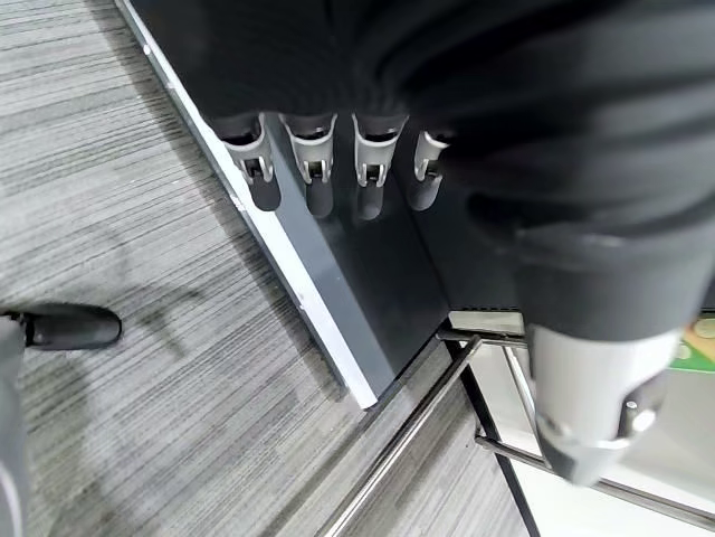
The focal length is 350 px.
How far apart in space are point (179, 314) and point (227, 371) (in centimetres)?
13.4

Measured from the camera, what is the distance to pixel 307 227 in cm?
58.0

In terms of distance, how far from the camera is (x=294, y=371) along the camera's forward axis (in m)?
0.733

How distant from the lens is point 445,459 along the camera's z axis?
1.049m

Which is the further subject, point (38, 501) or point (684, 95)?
point (38, 501)

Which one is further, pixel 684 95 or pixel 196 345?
pixel 196 345

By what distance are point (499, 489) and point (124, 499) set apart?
115.6cm

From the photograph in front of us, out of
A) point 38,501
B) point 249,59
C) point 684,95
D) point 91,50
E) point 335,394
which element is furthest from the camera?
point 335,394

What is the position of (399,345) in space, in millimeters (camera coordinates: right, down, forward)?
(71, 113, 708)

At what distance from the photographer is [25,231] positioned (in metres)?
0.483

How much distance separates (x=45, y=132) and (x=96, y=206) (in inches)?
4.55

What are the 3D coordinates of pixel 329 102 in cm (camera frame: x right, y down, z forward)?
(-0.7, -3.7, 7.0)

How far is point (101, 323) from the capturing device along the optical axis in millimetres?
517

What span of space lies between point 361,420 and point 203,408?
1.218 ft

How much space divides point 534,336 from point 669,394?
0.779m

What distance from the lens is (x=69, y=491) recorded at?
1.654 feet

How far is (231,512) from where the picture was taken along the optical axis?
0.645 meters

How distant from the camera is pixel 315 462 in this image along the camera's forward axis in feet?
2.502

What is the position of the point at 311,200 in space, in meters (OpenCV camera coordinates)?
(-0.028, -0.047, 0.185)

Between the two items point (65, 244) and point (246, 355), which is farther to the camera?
point (246, 355)

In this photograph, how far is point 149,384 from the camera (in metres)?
0.570

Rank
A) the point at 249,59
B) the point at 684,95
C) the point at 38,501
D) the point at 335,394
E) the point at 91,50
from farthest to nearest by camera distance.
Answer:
1. the point at 335,394
2. the point at 91,50
3. the point at 38,501
4. the point at 249,59
5. the point at 684,95

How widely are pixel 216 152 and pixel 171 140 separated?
0.167 meters
